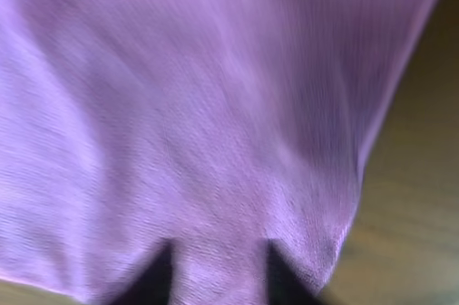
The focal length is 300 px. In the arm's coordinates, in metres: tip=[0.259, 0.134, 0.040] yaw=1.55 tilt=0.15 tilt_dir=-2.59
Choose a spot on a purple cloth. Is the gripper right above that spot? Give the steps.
Purple cloth: pixel (153, 116)
Spot straight below the gripper: (228, 192)
Error right in the picture: about -0.035 m
Error up in the picture: about 0.038 m
Picture right, in the arm's axes = (cos(yaw), sin(yaw)) = (cos(1.55), sin(1.55)) = (0.021, 1.000)
Picture up, in the arm's axes = (-sin(yaw), cos(yaw)) = (-1.000, 0.021)
Move = error right * picture right + error up * picture up = -0.035 * (0.021, 1.000) + 0.038 * (-1.000, 0.021) = (-0.039, -0.034) m
Goal = tip + move = (0.259, 0.134) + (-0.039, -0.034) = (0.220, 0.100) m
Distance to move = sqrt((-0.039)^2 + (-0.034)^2) = 0.052 m
Lined up (within 0.02 m)? 0.052 >= 0.02, so no
